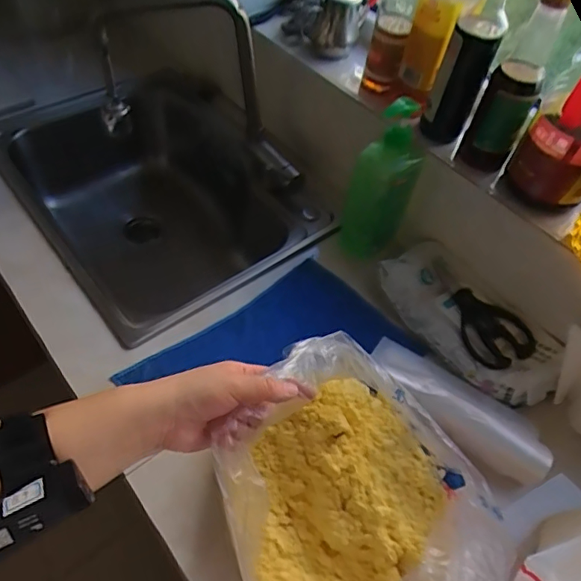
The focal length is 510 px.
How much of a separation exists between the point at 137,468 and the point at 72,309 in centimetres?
25.5

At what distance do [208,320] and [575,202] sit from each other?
52.8 cm

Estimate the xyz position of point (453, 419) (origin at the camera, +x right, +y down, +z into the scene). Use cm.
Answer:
(19.9, 15.7, 64.4)

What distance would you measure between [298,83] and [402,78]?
242 mm

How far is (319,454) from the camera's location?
549 millimetres

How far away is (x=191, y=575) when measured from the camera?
0.547m

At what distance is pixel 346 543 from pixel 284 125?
75.5 centimetres

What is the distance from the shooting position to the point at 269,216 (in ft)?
3.464

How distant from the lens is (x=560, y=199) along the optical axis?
0.671 meters

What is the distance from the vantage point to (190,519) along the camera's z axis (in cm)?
56.7

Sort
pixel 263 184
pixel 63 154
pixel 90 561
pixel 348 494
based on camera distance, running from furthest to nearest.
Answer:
1. pixel 90 561
2. pixel 63 154
3. pixel 263 184
4. pixel 348 494

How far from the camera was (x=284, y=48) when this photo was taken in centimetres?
92.5

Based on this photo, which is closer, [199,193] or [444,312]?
[444,312]

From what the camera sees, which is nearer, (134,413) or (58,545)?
(134,413)

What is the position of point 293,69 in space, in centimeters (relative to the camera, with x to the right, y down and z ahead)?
(0.6, -41.2, 94.4)

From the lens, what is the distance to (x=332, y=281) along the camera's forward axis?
0.821 m

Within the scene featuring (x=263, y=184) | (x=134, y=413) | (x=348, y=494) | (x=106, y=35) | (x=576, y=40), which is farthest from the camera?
(x=263, y=184)

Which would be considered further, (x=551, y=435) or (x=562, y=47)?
(x=551, y=435)

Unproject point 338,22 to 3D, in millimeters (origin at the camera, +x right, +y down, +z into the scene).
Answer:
(80, -450, 849)

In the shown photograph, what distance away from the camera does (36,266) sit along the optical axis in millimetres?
734

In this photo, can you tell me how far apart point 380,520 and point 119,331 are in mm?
418

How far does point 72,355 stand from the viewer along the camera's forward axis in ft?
2.295

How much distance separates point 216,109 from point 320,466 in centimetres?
85.0
